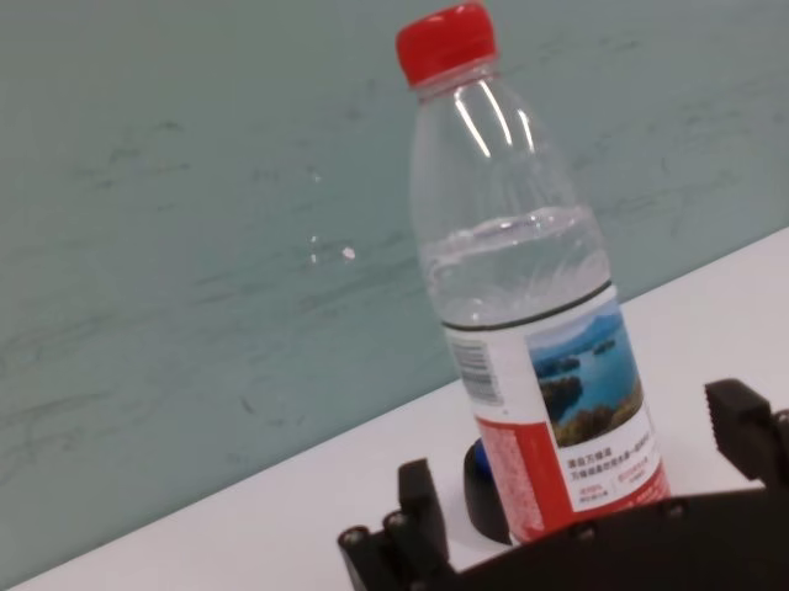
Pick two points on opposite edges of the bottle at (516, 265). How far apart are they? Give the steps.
True size ≈ 6.2 cm
Opposite edges: (430, 293), (602, 238)
Size in pixels = sqrt((602 - 430)^2 + (293 - 238)^2) = 181 px
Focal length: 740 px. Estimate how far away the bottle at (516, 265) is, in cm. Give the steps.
Distance = focal length * true size / size in pixels = 740 * 6.2 / 181 = 25.3 cm
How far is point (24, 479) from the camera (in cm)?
46.6
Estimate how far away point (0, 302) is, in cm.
45.1
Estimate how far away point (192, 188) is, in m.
0.490
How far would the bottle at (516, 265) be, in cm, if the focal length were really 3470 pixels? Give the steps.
Distance = focal length * true size / size in pixels = 3470 * 6.2 / 181 = 118.9 cm
